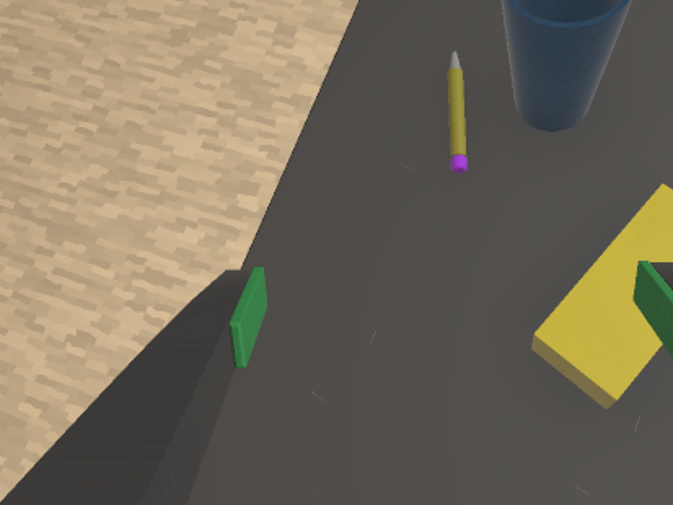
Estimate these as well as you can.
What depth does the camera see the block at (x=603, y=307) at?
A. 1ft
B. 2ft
A
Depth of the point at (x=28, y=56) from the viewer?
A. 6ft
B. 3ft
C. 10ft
A
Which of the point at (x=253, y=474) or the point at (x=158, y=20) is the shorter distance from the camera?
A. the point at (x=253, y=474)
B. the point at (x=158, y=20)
A
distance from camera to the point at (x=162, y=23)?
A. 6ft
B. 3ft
A
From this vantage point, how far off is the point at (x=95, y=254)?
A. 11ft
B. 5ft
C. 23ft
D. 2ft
B
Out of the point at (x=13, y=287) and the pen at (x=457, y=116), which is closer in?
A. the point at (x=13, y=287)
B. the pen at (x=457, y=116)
B
